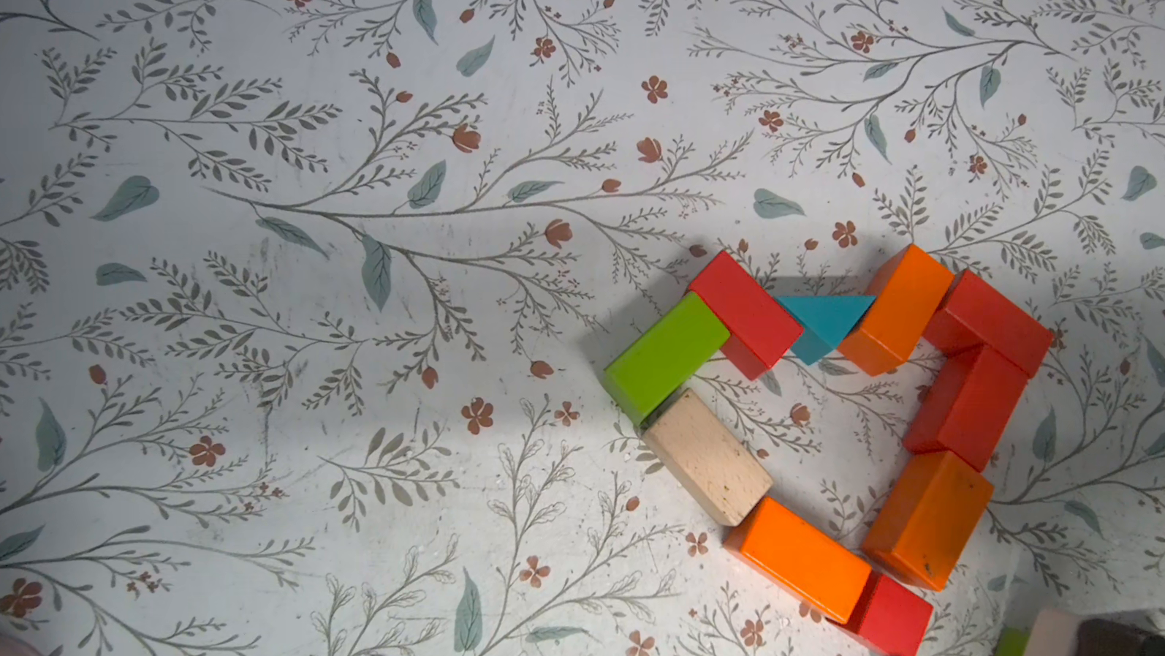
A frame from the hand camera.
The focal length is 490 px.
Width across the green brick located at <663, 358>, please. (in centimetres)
about 2.9 cm
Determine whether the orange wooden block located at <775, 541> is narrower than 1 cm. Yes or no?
no
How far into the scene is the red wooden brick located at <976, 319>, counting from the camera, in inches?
about 10.3 in
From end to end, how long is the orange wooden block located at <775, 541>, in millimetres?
about 62 mm
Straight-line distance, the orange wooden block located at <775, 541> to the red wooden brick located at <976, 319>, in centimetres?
about 15.9 cm
